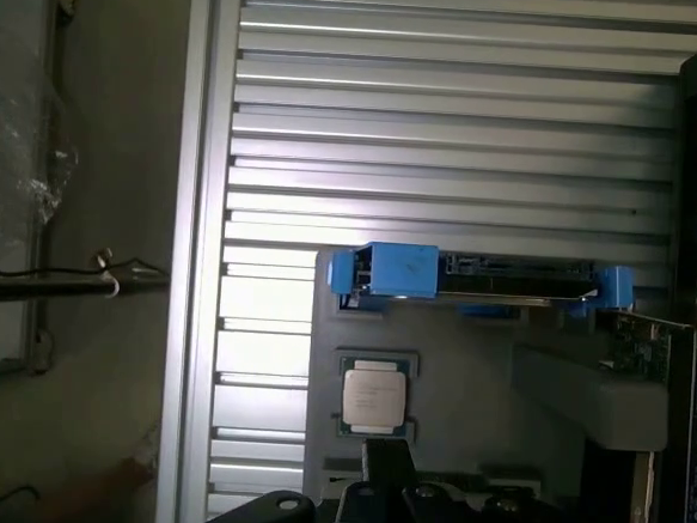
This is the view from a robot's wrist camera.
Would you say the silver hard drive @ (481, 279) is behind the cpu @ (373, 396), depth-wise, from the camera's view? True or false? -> false
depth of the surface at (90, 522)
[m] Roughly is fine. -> 1.06
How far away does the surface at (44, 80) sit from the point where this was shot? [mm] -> 1010
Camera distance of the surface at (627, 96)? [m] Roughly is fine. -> 0.34
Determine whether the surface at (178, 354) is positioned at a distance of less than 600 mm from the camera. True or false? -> true
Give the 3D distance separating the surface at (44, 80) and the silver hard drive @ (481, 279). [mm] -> 1158
